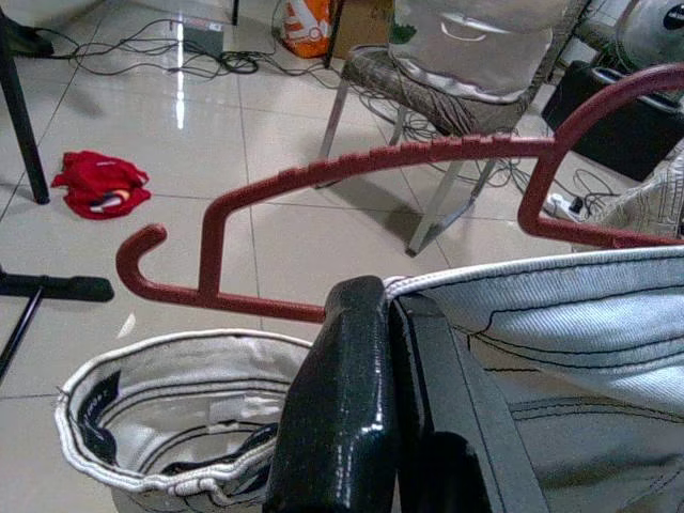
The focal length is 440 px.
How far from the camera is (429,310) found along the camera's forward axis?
0.082m

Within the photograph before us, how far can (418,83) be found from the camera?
1035 mm

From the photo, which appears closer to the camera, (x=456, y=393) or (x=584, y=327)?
(x=456, y=393)

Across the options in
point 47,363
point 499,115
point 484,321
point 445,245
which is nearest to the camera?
point 484,321

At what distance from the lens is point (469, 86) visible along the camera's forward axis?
1.033m

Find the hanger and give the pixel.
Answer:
(374, 160)

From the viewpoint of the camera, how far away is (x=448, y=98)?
101.5cm

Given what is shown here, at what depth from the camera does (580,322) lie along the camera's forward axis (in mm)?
102

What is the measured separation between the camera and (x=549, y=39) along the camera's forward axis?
1048 mm

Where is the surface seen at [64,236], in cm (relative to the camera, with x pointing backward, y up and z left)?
(-100.1, 4.3, 65.3)

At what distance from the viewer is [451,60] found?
3.242 ft

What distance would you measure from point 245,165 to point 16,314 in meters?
0.735

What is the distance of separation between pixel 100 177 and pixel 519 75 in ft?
3.517

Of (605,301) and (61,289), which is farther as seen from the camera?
(61,289)

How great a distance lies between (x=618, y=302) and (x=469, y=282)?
0.135 feet

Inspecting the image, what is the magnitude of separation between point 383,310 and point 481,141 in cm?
11.9

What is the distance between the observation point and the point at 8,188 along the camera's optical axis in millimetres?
1053

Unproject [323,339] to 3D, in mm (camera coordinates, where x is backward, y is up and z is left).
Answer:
(-73, -14, 4)
